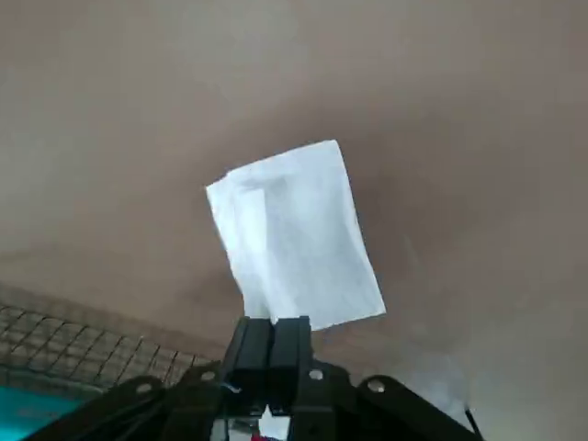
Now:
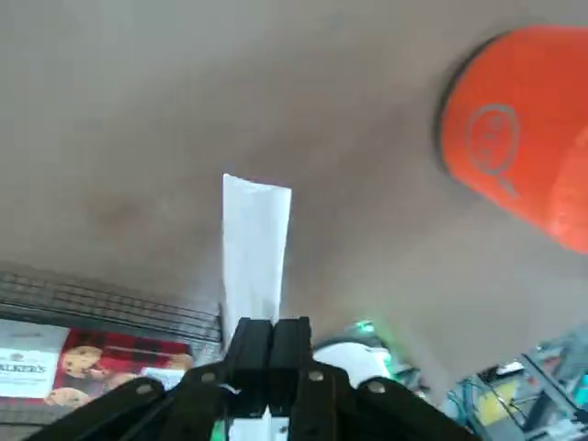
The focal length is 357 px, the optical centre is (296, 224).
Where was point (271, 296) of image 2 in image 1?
moved
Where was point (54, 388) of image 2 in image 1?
out of view
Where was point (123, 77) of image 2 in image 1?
[377, 35]
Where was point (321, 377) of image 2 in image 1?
on the gripper
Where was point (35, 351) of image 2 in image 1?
out of view
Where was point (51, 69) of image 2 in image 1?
[273, 34]
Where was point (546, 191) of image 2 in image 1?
out of view
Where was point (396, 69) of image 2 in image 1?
out of view
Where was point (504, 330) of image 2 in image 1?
out of view
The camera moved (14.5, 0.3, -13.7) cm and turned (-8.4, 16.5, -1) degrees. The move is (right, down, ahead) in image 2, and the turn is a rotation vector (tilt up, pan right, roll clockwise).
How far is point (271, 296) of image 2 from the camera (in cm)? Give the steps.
In image 1: it moved, so can't triangulate
Depth ≈ 15.7 cm
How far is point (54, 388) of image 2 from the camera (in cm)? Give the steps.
In image 1: out of view, so can't triangulate
Depth ≈ 40.1 cm
